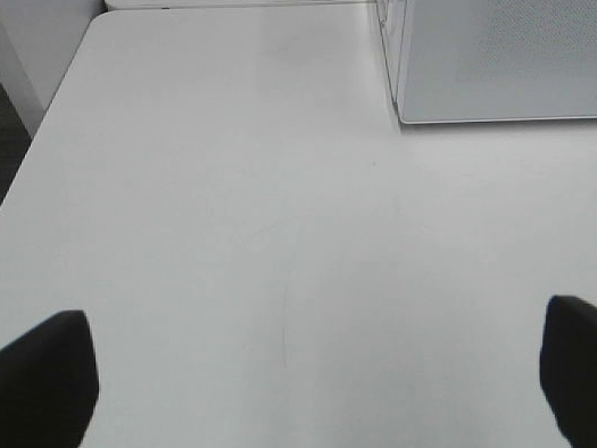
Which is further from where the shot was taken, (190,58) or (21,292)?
(190,58)

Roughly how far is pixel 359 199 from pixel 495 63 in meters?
0.160

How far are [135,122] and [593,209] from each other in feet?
1.394

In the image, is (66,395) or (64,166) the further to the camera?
(64,166)

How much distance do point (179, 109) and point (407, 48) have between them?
242 mm

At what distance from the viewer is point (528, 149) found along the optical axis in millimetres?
501

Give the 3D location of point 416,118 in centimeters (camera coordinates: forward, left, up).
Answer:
(50.8, -10.9, 9.6)

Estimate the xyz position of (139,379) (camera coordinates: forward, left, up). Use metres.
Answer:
(0.391, 0.107, -0.104)

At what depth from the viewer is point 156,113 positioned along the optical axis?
0.567m

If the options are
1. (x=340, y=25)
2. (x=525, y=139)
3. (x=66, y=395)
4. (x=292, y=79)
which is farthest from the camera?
(x=340, y=25)

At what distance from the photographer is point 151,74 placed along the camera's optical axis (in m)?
0.609

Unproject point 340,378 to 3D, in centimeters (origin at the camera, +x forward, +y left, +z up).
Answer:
(38.2, -2.8, -10.2)

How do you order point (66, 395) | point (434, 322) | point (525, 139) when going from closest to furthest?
1. point (66, 395)
2. point (434, 322)
3. point (525, 139)

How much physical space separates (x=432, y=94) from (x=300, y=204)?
0.150 metres

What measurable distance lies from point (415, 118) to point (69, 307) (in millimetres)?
329

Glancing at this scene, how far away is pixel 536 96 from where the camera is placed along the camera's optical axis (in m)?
0.486

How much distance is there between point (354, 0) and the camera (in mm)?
678

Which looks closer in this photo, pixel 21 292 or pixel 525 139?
pixel 21 292

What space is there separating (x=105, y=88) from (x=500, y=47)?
1.309 ft

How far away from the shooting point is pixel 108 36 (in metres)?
0.658

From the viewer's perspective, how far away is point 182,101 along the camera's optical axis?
576 millimetres

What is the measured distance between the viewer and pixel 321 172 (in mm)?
501

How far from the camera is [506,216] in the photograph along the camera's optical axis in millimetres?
456
